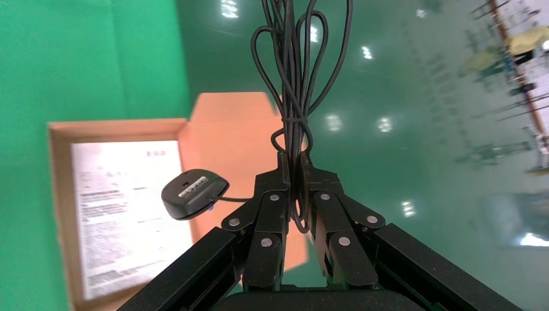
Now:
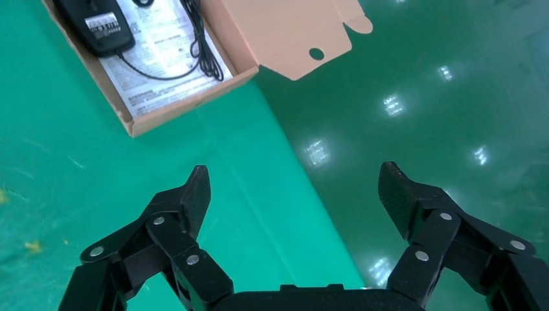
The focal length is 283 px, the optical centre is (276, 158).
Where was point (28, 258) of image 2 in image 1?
out of view
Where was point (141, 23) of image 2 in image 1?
[130, 205]
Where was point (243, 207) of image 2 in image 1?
out of view
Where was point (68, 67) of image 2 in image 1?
[46, 242]
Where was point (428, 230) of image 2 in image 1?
on the gripper
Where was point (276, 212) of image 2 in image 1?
out of view
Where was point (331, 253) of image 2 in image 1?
out of view
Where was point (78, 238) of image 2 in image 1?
out of view
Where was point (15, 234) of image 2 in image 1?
out of view
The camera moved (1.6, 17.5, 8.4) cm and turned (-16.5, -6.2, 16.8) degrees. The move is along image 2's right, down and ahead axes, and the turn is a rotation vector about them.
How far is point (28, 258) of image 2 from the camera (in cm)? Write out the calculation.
In image 1: out of view, so can't triangulate
Depth by eye ≈ 27.4 cm
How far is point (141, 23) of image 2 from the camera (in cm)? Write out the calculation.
In image 1: (130, 205)
Lens distortion: small
With the camera's turn undone = (130, 205) rotated by (16.5, 6.2, -16.8) degrees = (176, 157)
Disparity in y = 157 − 23 = 134 px
Pixels from centre = 157 − 158 = -1 px
Depth = (focal length × move down − pixels from centre × move ahead) ÷ disparity = (283 × 17.5 − (-1) × 8.4) ÷ 134 = (4952.5 − (-8.4)) ÷ 134 = 4960.9 ÷ 134 = 37.0 cm
